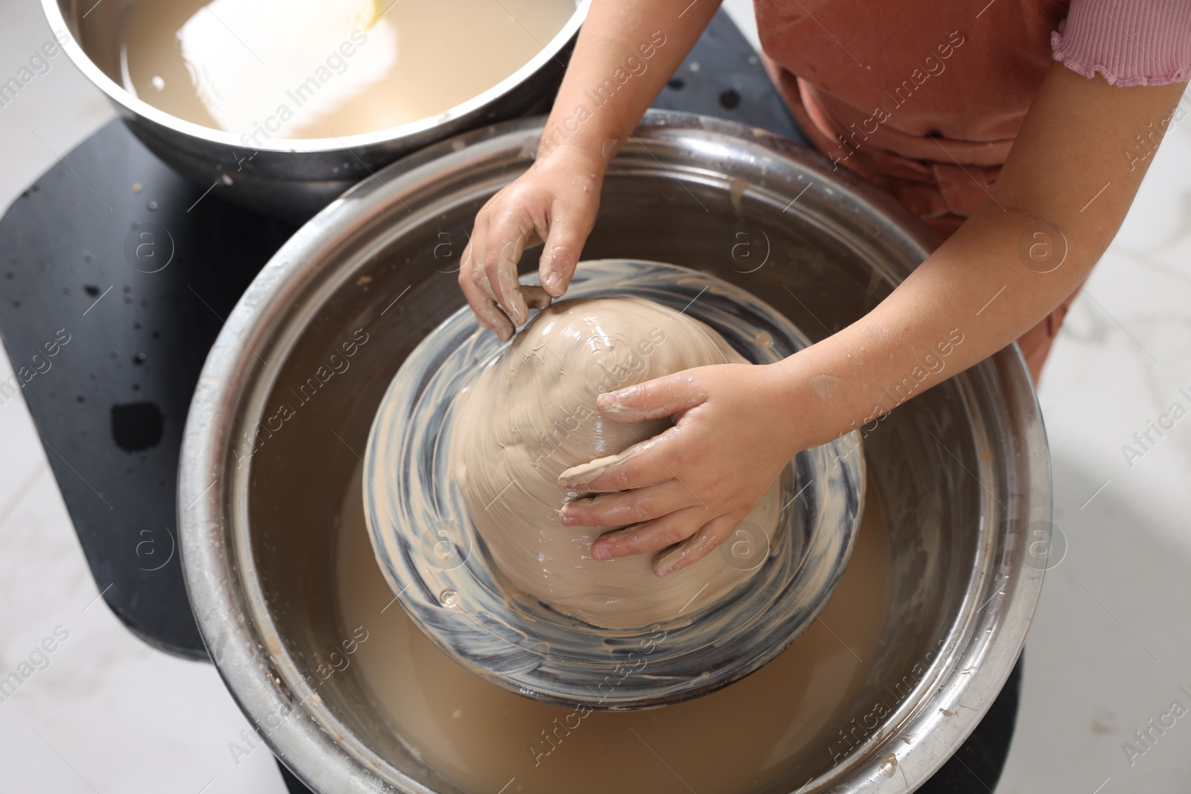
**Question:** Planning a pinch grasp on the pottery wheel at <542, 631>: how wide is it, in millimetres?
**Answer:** From the image, the width of the pottery wheel at <542, 631> is estimated at 245 millimetres.

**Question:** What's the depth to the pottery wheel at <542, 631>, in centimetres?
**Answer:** Measured from the camera, the pottery wheel at <542, 631> is 54.2 centimetres away.

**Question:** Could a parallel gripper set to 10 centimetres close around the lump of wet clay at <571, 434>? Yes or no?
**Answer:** No.

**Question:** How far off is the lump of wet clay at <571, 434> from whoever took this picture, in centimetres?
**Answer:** Measured from the camera, the lump of wet clay at <571, 434> is 48.0 centimetres away.

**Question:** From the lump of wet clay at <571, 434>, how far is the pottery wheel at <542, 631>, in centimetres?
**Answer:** Taking depth into account, the lump of wet clay at <571, 434> and the pottery wheel at <542, 631> are 11.9 centimetres apart.

